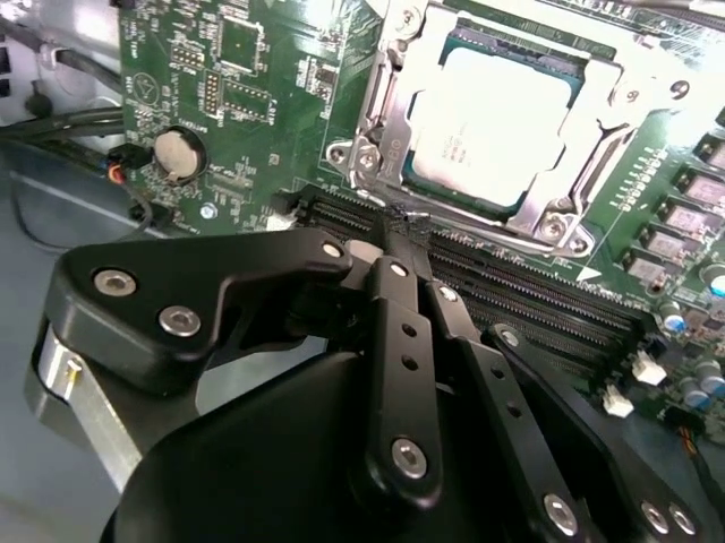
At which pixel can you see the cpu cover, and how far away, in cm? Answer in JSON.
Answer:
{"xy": [391, 108], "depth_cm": 14.9}

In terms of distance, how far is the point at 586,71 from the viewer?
0.128 meters

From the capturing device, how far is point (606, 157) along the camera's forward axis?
0.140m

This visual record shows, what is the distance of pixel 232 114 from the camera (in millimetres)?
175

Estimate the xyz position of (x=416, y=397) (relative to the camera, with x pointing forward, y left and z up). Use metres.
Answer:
(0.074, -0.009, -0.021)

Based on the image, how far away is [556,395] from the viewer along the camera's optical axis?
10.2 centimetres

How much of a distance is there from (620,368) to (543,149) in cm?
9.0

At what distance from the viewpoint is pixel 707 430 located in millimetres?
185

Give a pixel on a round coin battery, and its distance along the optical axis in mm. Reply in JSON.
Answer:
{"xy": [178, 153], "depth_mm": 184}

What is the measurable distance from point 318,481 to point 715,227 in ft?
0.501

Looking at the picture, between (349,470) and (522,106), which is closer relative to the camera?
(349,470)

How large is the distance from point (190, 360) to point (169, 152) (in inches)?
5.65

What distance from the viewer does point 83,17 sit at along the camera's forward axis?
188 millimetres

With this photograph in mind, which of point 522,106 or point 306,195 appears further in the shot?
point 306,195

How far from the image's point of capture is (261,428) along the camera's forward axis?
0.213 ft

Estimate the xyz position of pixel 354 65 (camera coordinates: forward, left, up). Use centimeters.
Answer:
(15.2, 0.2, 6.9)

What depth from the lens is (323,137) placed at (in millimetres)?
169

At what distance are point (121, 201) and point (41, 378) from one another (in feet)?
0.540

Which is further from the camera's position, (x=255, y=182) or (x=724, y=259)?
(x=255, y=182)
